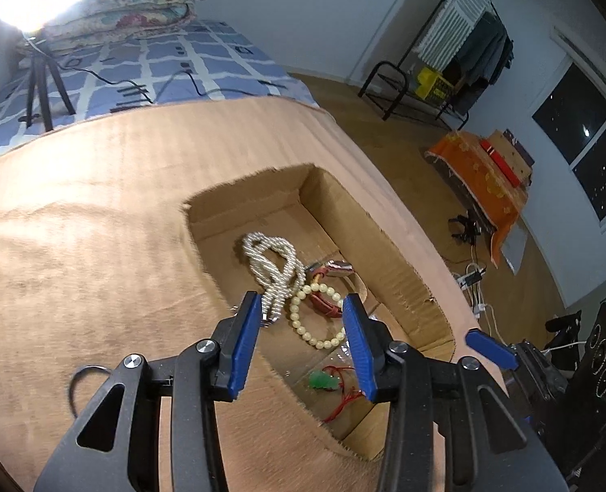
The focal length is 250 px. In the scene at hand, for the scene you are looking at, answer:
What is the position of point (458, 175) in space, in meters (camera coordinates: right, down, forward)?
(0.993, -0.438, 1.324)

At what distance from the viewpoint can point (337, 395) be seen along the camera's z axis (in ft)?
0.666

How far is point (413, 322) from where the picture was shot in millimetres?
259

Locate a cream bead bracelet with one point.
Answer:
(320,344)

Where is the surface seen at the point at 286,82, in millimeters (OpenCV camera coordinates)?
(-42, -431, 562)

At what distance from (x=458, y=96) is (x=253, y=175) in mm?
2510

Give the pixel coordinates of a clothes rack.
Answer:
(454, 61)

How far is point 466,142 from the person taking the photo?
122.1cm

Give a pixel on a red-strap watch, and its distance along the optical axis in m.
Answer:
(332, 270), 0.253 m

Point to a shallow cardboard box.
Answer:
(397,259)

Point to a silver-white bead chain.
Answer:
[275,263]

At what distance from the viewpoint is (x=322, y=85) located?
4.998ft

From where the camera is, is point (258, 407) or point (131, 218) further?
point (131, 218)

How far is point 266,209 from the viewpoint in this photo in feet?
0.920

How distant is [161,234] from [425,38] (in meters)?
1.916

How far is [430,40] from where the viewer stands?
1.120 m

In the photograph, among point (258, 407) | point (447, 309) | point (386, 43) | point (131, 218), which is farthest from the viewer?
point (386, 43)

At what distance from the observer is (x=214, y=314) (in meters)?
0.210

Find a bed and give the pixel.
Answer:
(136, 73)

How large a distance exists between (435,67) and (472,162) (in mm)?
895

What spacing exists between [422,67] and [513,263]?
1.735 metres

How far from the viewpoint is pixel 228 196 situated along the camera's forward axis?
0.736ft

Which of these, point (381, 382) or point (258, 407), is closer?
point (381, 382)
